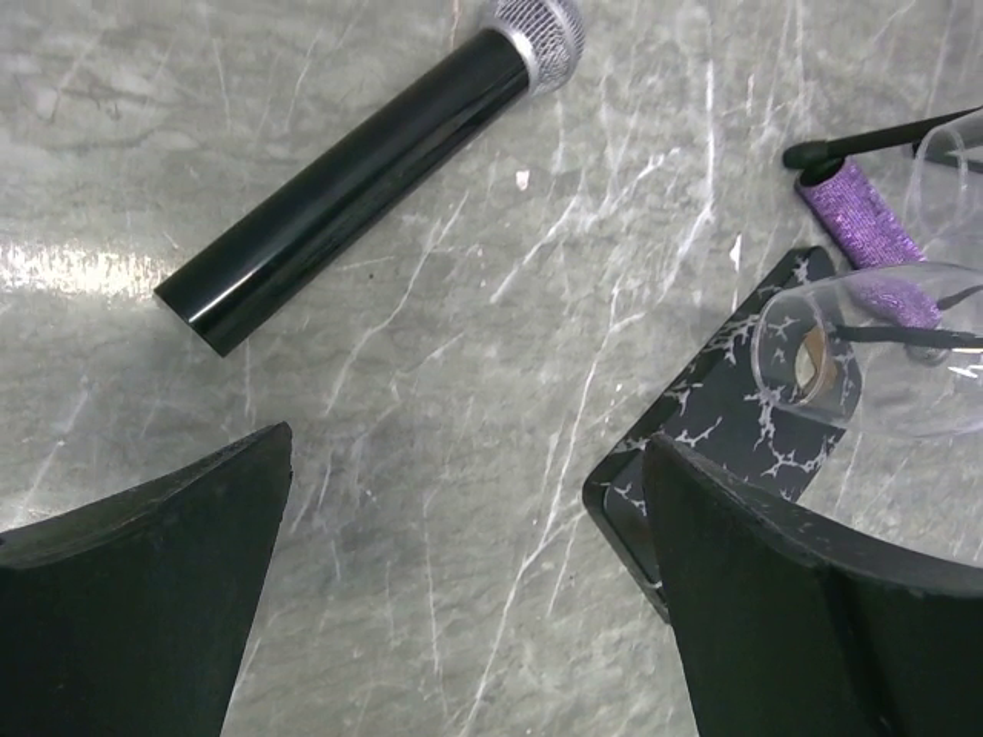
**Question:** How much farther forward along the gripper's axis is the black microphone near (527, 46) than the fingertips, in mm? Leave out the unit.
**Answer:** 203

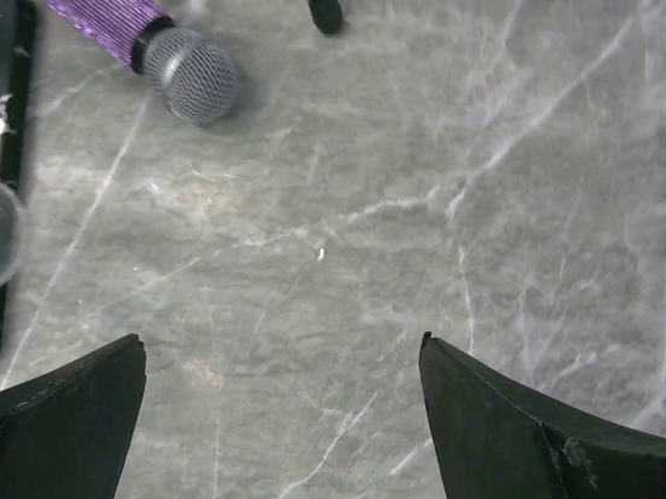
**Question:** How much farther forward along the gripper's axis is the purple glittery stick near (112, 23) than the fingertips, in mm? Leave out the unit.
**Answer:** 222

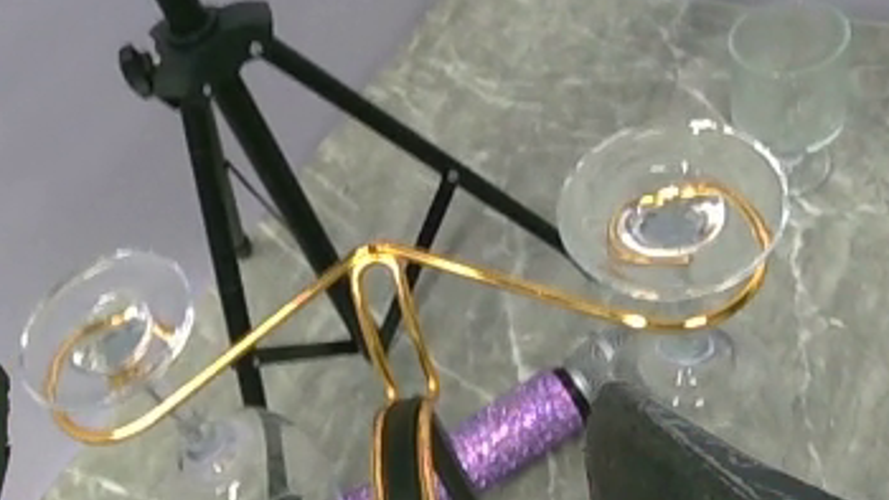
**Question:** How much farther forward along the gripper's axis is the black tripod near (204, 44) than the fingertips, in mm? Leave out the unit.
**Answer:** 298

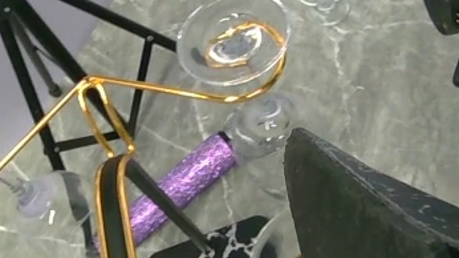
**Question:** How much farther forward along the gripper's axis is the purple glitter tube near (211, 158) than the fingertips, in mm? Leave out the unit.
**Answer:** 213

